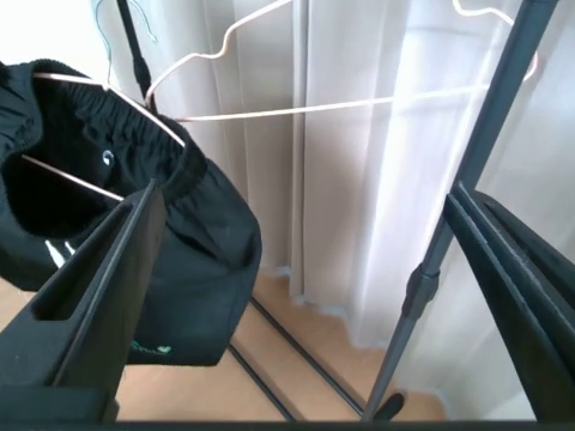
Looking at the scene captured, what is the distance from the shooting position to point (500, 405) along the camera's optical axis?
0.91m

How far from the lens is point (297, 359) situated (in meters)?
1.29

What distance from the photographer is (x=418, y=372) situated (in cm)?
112.0

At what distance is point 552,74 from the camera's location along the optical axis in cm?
46.4

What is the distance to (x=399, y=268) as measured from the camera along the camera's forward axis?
98.8 centimetres

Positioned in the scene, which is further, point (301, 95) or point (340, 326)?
point (340, 326)

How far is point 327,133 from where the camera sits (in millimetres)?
881

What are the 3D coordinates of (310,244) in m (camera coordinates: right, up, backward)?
(0.071, -0.092, -1.185)

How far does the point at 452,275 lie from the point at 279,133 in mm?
553

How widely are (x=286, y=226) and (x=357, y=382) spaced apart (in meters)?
0.56

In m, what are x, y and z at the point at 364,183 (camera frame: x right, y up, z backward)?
(0.182, 0.074, -0.915)

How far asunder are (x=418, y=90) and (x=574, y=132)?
237mm

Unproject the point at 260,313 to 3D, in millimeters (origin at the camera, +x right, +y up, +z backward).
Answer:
(-101, -362, -1415)

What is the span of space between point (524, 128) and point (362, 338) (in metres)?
0.92

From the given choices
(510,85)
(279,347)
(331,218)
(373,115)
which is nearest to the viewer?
(510,85)

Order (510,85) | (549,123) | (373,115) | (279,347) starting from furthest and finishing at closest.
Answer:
(279,347), (373,115), (549,123), (510,85)

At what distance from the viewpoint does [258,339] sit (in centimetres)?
134.2

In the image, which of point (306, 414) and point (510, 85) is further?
point (306, 414)

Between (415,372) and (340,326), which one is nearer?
(415,372)

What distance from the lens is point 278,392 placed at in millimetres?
1216

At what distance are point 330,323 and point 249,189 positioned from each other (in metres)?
0.56

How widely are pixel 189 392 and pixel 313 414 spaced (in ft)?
1.30

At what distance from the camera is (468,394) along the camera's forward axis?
1020 mm
